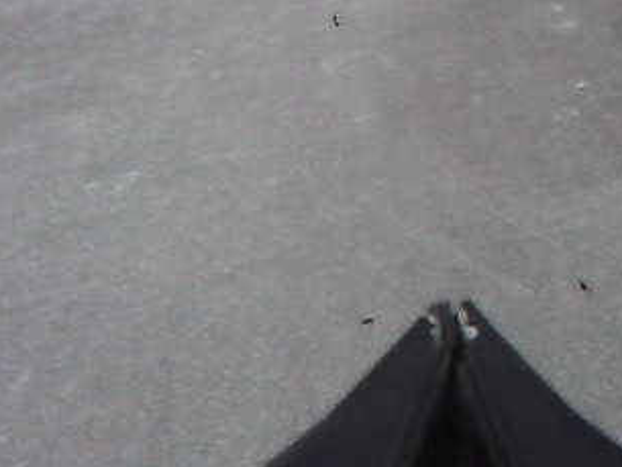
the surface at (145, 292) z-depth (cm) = 35.9
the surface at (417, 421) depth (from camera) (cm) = 9.7
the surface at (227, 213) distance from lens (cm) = 38.7
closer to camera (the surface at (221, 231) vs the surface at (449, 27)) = surface at (221, 231)
